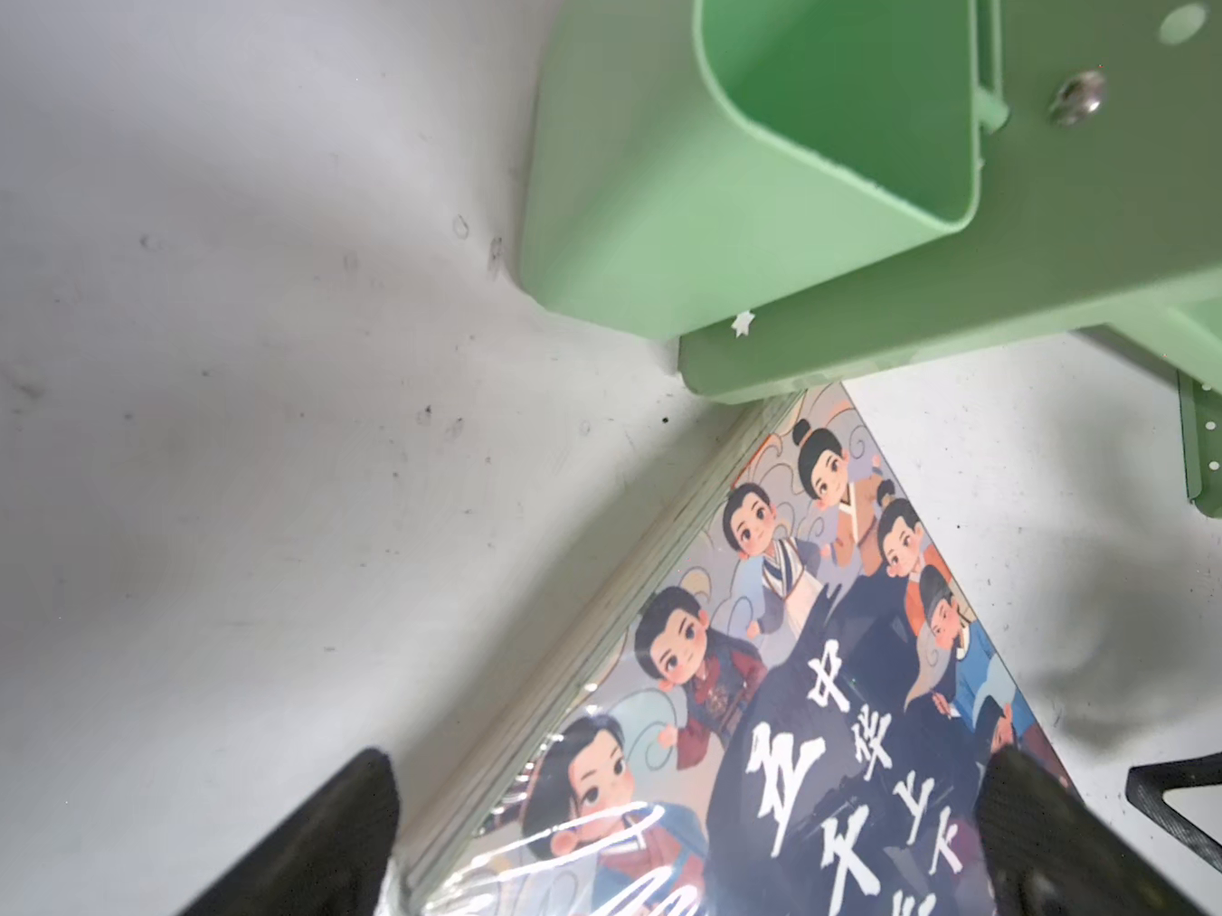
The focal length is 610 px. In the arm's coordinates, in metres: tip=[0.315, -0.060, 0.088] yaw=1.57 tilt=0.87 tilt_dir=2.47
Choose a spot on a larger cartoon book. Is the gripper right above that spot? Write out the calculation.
Larger cartoon book: at (710, 815)
Going straight down, the gripper lands at: (532, 707)
Error right in the image ~ 0.047 m
Error up in the image ~ -0.031 m
Image right, in the arm's axes = (cos(yaw), sin(yaw)) = (cos(1.57), sin(1.57)) = (0.001, 1.000)
Image up, in the arm's axes = (-sin(yaw), cos(yaw)) = (-1.000, 0.001)
Move = error right * image right + error up * image up = 0.047 * (0.001, 1.000) + (-0.031) * (-1.000, 0.001) = (0.031, 0.047) m
Goal = tip + move = (0.315, -0.060) + (0.031, 0.047) = (0.346, -0.013) m
Length of the move = sqrt(0.031**2 + 0.047**2) = 0.056 m
Lined up (within 0.02 m)? 0.056 >= 0.02, so no
